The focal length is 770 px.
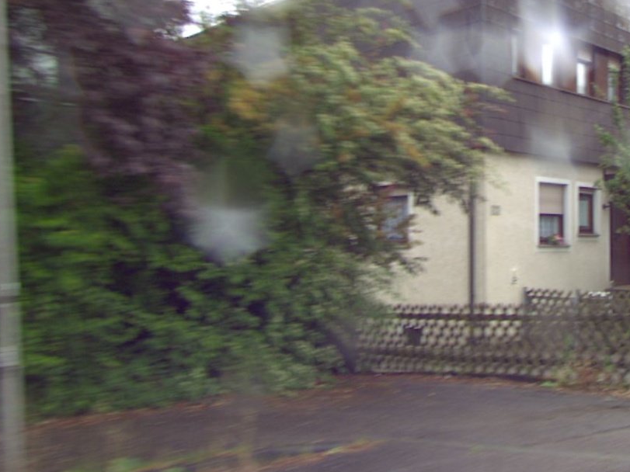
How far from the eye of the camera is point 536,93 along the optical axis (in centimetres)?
1391

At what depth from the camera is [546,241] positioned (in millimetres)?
14558

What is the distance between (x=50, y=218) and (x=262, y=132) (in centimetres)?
233

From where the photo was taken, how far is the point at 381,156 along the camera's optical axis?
8.01 m

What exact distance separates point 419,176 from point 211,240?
9.03 ft

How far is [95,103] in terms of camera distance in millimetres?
5499

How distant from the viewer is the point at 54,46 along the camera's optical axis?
5.87m

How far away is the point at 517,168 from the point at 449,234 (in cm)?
170

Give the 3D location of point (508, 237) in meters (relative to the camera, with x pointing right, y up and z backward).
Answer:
(3.51, -0.01, -13.64)

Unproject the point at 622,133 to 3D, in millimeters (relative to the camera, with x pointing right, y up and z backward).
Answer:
(5843, 1890, -14061)

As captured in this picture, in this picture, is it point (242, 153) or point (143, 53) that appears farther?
point (242, 153)

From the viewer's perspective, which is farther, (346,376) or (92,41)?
(346,376)

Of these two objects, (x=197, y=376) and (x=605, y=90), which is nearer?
(x=197, y=376)

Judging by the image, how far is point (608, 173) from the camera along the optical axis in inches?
617

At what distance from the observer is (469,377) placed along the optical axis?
902cm

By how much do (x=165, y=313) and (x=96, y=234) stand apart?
255 centimetres

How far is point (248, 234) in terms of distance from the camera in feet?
24.0

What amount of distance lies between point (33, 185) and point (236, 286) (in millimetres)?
2399

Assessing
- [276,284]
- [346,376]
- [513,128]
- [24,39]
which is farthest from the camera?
[513,128]

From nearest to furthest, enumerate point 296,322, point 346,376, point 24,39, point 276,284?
1. point 24,39
2. point 276,284
3. point 296,322
4. point 346,376

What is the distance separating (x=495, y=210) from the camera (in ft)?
44.0

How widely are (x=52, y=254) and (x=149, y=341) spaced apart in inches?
44.5

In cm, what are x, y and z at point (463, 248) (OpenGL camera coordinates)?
(268, -21, -1368)
